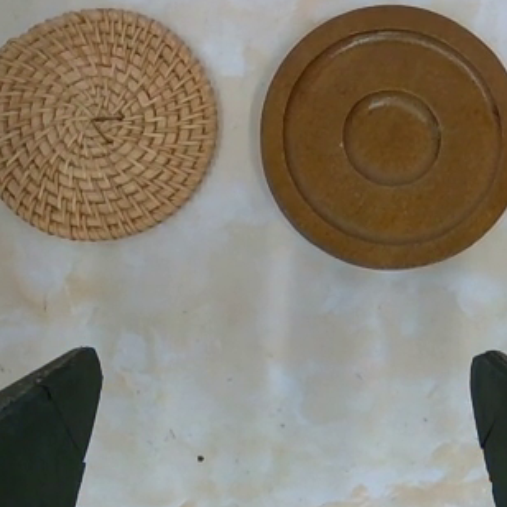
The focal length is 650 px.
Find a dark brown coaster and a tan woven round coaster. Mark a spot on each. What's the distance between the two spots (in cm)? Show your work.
Dark brown coaster: at (395, 124), depth ≈ 26.7 cm
Tan woven round coaster: at (96, 119), depth ≈ 26.3 cm
Difference across the image ≈ 12.3 cm
Depth difference = 26.7 - 26.3 = 0.4 cm
Distance = √(difference across the image² + depth difference²) = √(12.3² + 0.4²) = 12.3 cm
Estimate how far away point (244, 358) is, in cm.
26.6
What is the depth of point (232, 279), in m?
0.268
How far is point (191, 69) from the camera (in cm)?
26.7
